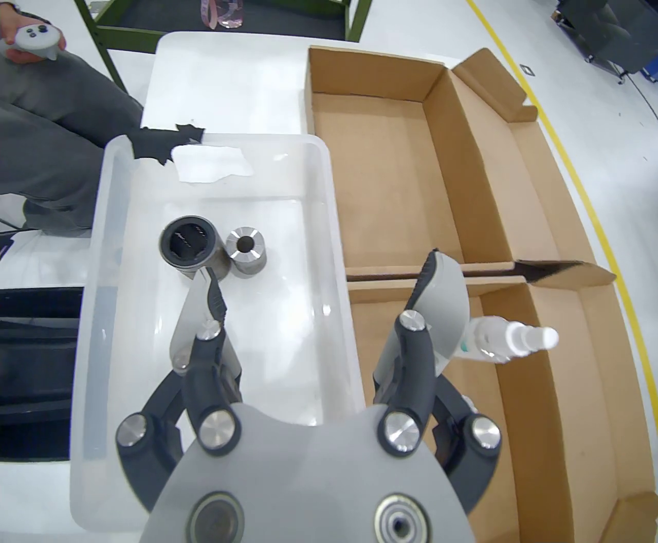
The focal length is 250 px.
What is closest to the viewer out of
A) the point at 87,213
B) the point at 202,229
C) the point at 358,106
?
the point at 202,229

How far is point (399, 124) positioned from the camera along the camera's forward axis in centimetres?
39.1

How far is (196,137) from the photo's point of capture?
219mm

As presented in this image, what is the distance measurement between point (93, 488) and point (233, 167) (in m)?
0.283

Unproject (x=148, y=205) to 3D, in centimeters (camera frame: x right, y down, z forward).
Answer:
(-21.1, -6.7, 29.2)

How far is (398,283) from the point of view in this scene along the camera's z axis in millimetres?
239

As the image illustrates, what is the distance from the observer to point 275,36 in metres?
0.414

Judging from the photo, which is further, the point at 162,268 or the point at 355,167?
the point at 355,167

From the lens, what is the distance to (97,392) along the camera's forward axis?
16.6 cm

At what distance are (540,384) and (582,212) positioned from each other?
1721 mm

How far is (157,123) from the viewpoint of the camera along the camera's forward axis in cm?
33.1

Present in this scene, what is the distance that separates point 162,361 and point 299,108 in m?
0.386

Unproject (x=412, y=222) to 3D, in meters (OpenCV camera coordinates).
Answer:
(0.124, -0.053, 0.339)

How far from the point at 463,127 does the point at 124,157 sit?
406 mm

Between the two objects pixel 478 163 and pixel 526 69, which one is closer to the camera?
pixel 478 163

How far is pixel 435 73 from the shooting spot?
36.5 centimetres

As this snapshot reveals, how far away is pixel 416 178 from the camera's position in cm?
36.3

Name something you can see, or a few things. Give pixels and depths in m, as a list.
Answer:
- white label (211, 161): 0.247 m
